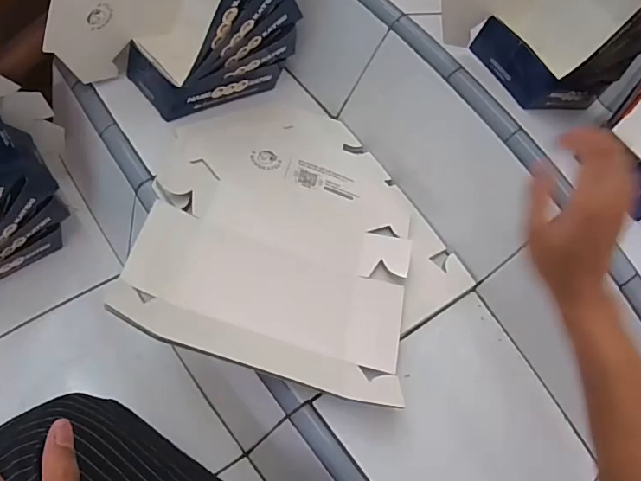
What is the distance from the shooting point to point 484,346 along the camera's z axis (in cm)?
61.0

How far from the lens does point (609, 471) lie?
13.49 inches

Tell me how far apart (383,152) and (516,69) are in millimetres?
215

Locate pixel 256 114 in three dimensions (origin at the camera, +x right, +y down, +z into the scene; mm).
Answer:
(-82, -167, 680)

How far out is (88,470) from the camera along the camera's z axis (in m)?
0.361

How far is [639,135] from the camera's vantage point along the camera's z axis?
0.526 metres

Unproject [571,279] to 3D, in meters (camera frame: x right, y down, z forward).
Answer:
(0.192, 0.023, 0.376)

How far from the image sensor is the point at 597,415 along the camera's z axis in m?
0.365

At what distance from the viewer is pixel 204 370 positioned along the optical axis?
0.629m

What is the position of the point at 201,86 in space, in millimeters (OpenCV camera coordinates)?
(-141, -191, 614)

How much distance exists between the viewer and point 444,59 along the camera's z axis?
591mm

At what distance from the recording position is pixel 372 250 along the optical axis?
602 mm

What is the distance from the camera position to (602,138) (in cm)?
37.6
